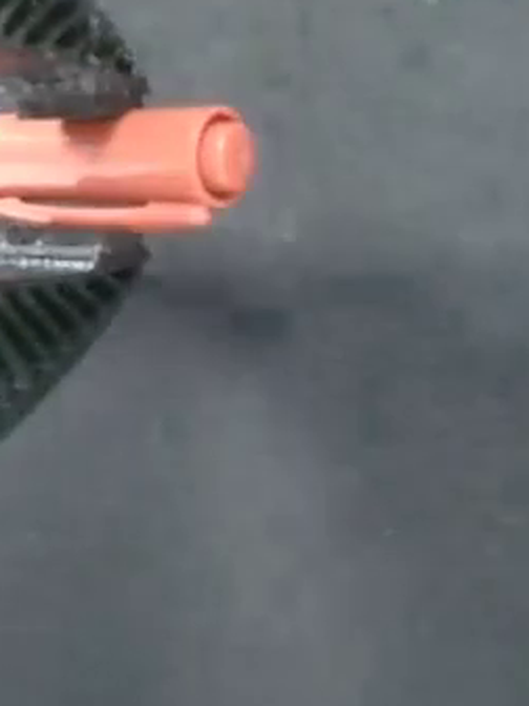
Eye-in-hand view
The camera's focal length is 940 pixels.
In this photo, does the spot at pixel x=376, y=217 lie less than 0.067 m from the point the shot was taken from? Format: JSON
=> {"estimate": false}
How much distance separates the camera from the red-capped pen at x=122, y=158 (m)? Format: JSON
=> {"estimate_m": 0.122}
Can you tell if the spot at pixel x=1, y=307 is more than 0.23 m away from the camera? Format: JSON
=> {"estimate": false}
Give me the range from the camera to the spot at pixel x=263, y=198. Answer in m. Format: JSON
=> {"estimate_m": 0.143}
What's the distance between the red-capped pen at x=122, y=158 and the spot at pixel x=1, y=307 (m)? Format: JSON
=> {"estimate_m": 0.030}
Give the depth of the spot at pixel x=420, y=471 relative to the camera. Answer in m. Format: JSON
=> {"estimate_m": 0.132}
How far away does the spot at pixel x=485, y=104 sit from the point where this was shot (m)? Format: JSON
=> {"estimate_m": 0.124}
